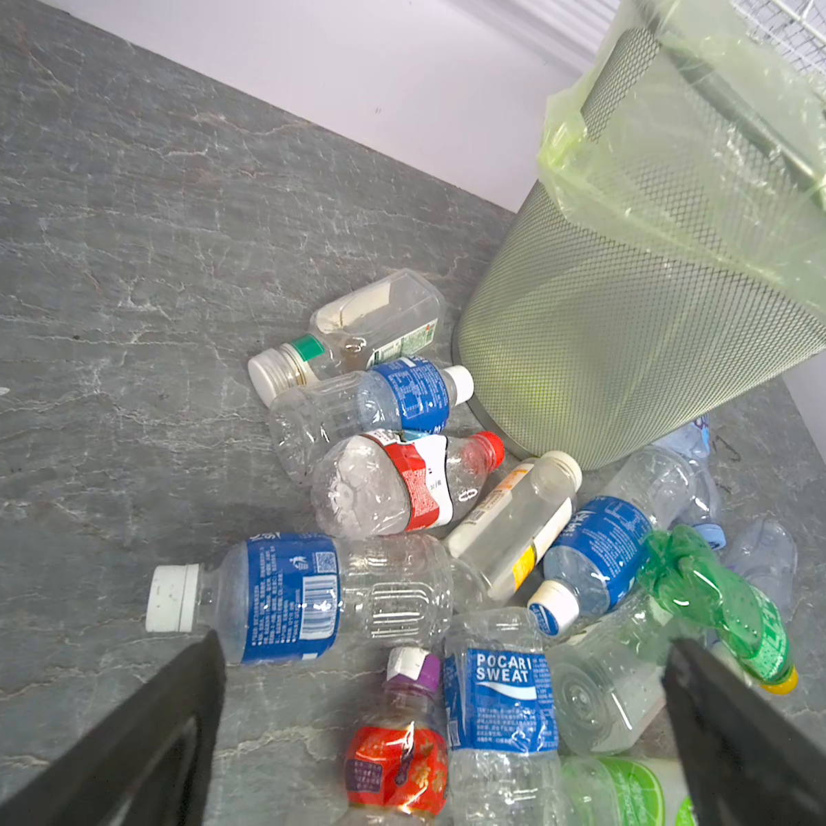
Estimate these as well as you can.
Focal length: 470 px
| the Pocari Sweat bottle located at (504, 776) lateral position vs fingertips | Right: 1.6 inches |
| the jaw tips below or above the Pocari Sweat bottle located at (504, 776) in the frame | Above |
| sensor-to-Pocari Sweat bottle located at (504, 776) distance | 10.0 inches |
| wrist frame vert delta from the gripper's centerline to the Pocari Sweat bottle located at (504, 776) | Down: 7.7 inches |
